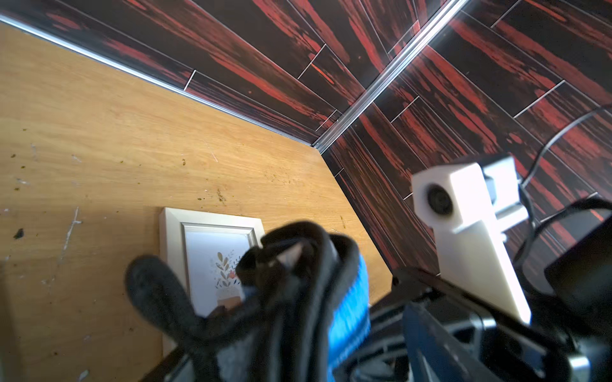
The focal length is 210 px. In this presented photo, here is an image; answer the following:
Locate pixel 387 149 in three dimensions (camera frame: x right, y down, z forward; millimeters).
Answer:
(262, -134, 729)

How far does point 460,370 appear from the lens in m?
0.061

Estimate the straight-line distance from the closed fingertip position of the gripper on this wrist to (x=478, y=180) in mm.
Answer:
107

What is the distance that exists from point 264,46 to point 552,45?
680mm

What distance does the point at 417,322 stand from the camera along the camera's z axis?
77 millimetres

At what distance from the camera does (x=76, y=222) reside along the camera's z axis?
0.212 meters

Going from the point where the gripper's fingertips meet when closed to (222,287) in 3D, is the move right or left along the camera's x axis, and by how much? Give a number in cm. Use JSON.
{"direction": "left", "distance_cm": 11.2}

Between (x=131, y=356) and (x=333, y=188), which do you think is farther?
(x=333, y=188)

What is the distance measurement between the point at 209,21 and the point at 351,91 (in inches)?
18.49

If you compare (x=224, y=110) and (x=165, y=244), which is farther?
(x=224, y=110)

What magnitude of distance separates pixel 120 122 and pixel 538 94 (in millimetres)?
865

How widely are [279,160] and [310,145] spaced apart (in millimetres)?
288

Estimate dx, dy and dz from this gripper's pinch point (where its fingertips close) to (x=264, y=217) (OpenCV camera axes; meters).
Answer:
(-0.087, -0.004, 0.315)

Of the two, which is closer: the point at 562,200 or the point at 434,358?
the point at 434,358

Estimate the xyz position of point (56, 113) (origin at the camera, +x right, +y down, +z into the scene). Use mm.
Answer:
(-306, -88, 258)

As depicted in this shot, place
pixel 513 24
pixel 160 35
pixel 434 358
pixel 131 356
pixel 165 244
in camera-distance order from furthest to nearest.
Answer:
pixel 513 24 → pixel 160 35 → pixel 165 244 → pixel 131 356 → pixel 434 358

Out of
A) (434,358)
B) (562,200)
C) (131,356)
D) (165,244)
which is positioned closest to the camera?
(434,358)

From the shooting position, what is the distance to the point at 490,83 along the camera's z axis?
0.573m

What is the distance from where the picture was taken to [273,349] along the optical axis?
6.5 centimetres

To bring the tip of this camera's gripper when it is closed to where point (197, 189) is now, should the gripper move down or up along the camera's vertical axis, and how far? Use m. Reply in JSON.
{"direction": "up", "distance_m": 0.053}

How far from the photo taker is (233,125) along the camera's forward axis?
523 mm

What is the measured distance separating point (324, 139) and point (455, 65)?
1.475 feet

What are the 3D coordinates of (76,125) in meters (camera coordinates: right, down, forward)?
(-0.291, -0.077, 0.266)

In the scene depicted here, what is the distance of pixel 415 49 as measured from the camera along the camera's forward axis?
2.213 ft

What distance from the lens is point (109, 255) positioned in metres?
0.215

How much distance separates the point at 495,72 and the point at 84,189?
862 mm

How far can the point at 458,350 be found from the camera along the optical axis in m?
0.065
